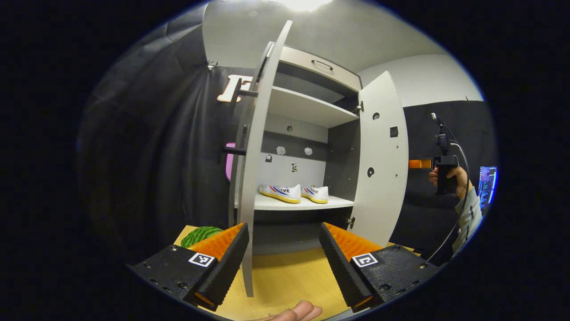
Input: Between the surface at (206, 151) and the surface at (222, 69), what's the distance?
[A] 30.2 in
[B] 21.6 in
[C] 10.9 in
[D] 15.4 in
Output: A
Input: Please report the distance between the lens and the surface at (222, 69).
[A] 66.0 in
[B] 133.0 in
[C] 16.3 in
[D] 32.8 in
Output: D
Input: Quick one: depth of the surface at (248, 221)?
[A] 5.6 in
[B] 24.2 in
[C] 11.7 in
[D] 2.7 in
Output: A
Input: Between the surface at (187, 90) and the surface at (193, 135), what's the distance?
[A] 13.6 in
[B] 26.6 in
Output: A
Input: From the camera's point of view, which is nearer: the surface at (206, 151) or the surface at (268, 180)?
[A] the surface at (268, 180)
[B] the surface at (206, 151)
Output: A
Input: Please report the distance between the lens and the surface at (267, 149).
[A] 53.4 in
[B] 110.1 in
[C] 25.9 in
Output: C
